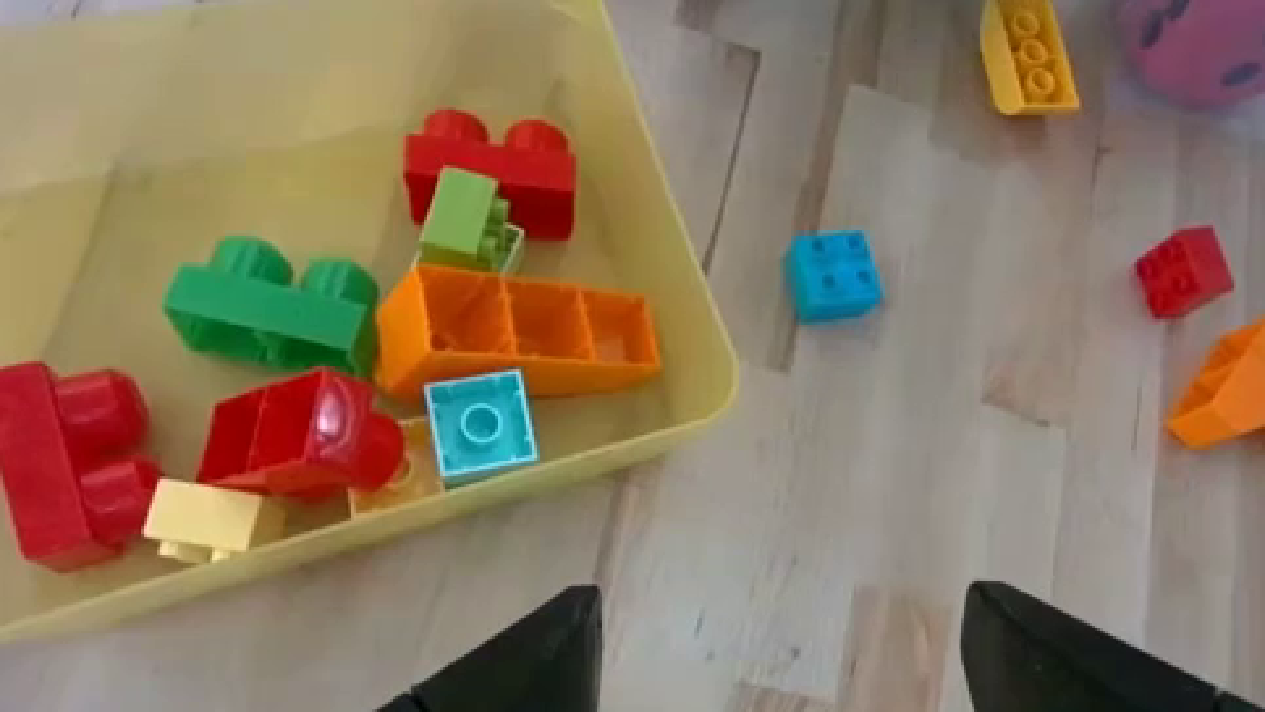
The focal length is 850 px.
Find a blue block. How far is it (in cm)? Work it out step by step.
Location: (831, 278)
Edges: (790, 281), (876, 270)
Size in pixels = √((876 − 790)² + (281 − 270)²) = 87 px
Physical size ≈ 3.7 cm
Distance = focal length × physical size / size in pixels = 850 × 3.7 / 87 = 36.1 cm
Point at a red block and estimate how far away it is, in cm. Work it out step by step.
Location: (64, 422)
Edges: (54, 374), (104, 559)
Size in pixels = √((104 − 54)² + (559 − 374)²) = 192 px
Physical size ≈ 6.5 cm
Distance = focal length × physical size / size in pixels = 850 × 6.5 / 192 = 28.8 cm
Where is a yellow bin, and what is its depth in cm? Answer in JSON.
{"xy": [87, 145], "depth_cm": 31.8}
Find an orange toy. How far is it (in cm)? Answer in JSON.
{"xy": [1258, 391], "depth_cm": 37.4}
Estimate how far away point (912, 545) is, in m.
0.357
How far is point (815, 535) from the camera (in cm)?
35.0
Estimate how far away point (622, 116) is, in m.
0.333
